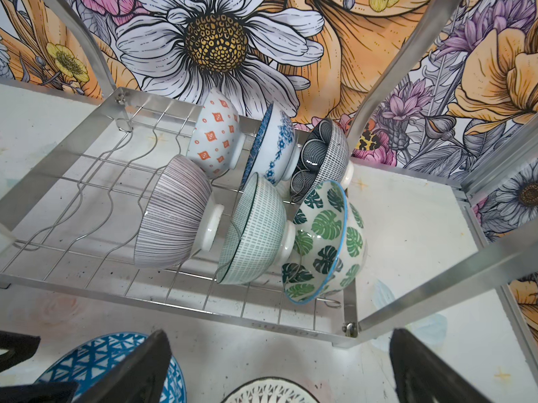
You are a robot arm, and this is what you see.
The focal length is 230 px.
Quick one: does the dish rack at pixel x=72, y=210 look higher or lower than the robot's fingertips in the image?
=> In the image, the dish rack at pixel x=72, y=210 appears higher than the robot's fingertips.
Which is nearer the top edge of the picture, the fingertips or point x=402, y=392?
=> The fingertips are closer to the top edge than point x=402, y=392.
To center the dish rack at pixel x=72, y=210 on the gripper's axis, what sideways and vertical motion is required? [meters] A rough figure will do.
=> It's 0.27 m to the left and 0.04 m down in the gripper's frame.
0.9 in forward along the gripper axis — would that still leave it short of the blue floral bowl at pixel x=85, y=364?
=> Yes.
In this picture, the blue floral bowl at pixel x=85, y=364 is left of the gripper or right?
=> Left, as far as I can tell.
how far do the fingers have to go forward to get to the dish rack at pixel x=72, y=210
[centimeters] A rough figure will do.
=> The dish rack at pixel x=72, y=210: 21 cm.
